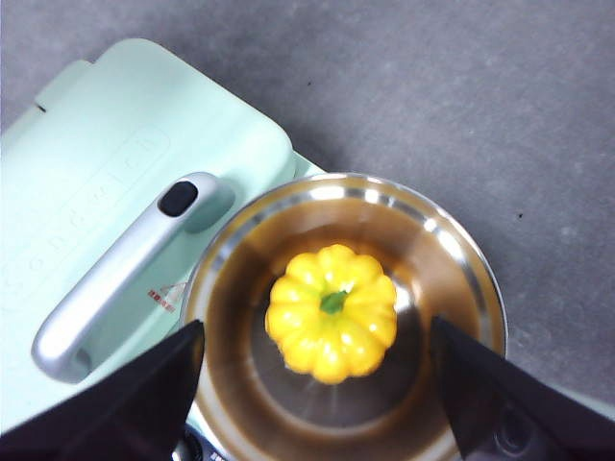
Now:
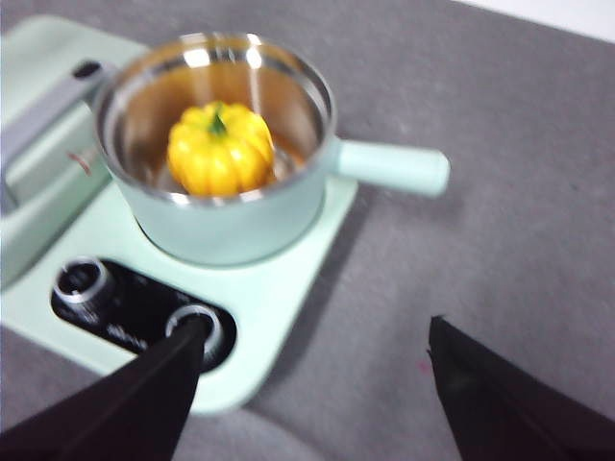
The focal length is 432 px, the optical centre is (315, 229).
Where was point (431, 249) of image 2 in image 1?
hidden
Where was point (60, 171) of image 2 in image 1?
[139, 317]
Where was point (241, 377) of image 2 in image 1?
out of view
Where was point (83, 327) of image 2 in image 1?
out of view
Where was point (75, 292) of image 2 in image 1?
out of view
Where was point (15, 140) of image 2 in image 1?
[87, 312]
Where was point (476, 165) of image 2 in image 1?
out of view
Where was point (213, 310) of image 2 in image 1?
out of view
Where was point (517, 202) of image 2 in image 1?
out of view
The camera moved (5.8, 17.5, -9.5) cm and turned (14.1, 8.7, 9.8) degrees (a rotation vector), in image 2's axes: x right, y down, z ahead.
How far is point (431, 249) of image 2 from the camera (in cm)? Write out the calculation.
Same point in image 1: hidden, so can't triangulate
Estimated depth: about 40.3 cm
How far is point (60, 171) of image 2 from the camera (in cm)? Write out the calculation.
Same point in image 1: (139, 317)
Lens distortion: small
Corrected for the turn = (139, 317) rotated by (-14.1, -8.7, -9.8) degrees = (65, 490)
Parallax in y = 490 - 171 = 319 px
Pixels from centre = 490 - 229 = 261 px
Depth = (focal length * move down - pixels from centre * move ahead) / parallax = (432 * 17.5 - 261 * (-9.5)) / 319 = (7560 - (-2479.5)) / 319 = 10039.5 / 319 = 31.5 cm
